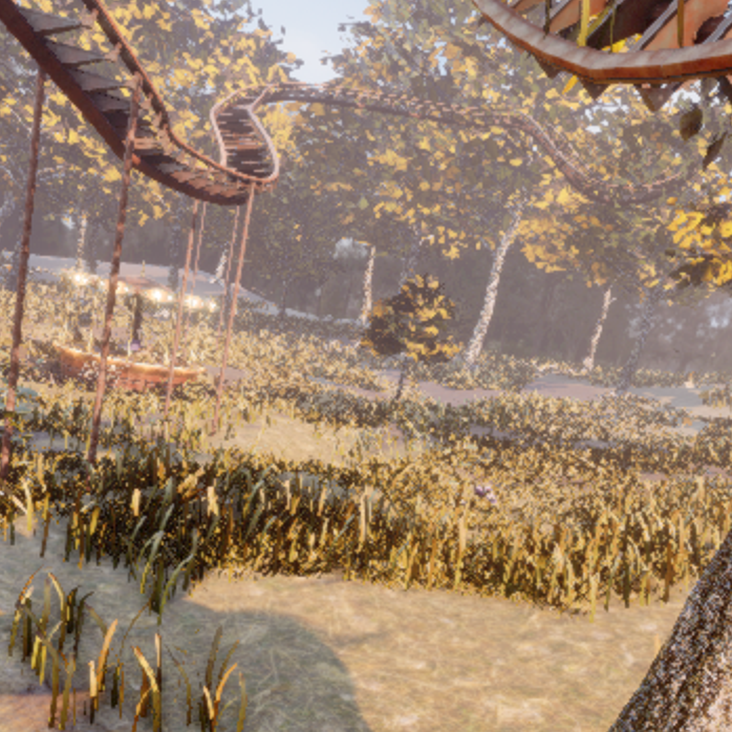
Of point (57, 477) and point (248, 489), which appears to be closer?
point (248, 489)

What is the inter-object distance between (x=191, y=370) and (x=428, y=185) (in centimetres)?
3674

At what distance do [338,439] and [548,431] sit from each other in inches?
426

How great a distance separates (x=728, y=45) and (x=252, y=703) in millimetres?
7813

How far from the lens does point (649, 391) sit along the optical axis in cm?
5305

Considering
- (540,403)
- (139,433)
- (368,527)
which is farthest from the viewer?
(540,403)

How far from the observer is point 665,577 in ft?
37.5

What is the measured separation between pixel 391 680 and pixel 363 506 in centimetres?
534

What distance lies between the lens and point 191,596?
33.5ft

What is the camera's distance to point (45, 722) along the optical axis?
6662 millimetres

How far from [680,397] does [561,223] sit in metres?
19.3

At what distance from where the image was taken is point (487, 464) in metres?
23.8

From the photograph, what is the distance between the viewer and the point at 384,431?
30463 millimetres

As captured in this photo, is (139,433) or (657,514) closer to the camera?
(657,514)

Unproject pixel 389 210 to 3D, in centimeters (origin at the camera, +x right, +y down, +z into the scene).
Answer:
(275, -1731, 8231)

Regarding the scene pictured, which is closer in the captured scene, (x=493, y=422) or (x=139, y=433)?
(x=139, y=433)

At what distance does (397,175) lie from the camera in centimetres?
6521

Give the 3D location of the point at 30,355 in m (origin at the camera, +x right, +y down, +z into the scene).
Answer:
(-18.22, -0.30, 37.10)

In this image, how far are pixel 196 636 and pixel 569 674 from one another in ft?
17.3

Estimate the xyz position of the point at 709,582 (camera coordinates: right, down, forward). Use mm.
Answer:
(2448, 1547, 4571)

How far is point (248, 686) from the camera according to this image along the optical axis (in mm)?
7961

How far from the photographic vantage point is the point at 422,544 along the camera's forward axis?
13.2 m

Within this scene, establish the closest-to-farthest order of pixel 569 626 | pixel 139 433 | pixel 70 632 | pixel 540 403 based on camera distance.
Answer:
pixel 70 632
pixel 569 626
pixel 139 433
pixel 540 403
